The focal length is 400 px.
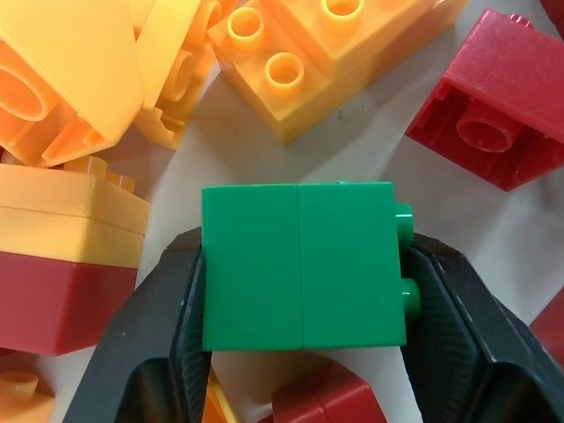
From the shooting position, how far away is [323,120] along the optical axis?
11.8 cm

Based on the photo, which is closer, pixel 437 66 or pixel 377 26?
pixel 377 26

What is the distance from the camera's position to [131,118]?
0.293 feet

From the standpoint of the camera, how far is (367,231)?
7.9cm

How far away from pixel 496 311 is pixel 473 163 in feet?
0.178

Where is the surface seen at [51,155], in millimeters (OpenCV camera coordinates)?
(-53, -13, 89)

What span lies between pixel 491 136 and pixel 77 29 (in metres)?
0.094

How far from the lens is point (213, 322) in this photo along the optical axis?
77mm

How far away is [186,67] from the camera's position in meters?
0.108

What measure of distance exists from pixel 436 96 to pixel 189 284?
67mm

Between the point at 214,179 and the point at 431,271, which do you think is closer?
the point at 431,271

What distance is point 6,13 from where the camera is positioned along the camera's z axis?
0.061 meters

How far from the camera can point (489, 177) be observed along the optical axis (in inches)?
4.29

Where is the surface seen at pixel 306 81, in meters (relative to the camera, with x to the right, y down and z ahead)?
(0.006, -0.032, 0.098)

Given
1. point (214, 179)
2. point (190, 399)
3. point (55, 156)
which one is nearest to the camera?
point (190, 399)

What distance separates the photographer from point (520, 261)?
4.19 inches

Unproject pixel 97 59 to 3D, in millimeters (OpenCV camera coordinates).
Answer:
(-37, -30, 77)

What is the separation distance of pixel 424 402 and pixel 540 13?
11.3cm

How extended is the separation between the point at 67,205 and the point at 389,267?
70mm

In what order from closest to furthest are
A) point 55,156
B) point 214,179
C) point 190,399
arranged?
point 190,399 → point 55,156 → point 214,179

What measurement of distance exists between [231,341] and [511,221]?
82mm

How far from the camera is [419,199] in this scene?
0.111 m

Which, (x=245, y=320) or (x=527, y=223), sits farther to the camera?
(x=527, y=223)
